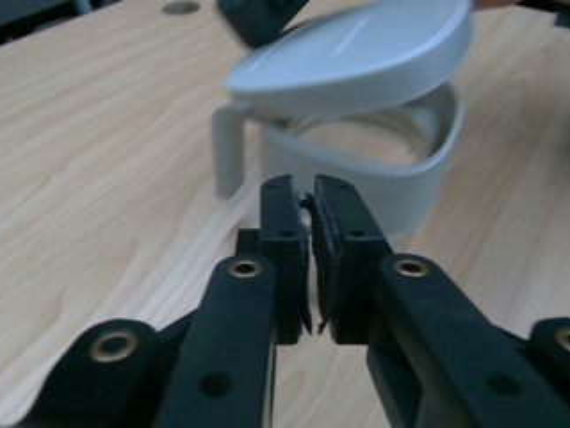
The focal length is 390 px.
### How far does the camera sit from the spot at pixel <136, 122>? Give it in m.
~0.325 m.

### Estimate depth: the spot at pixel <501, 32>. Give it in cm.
~43.9 cm.

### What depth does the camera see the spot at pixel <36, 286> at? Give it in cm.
~21.6 cm.

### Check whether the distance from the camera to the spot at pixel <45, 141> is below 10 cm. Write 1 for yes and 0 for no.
0

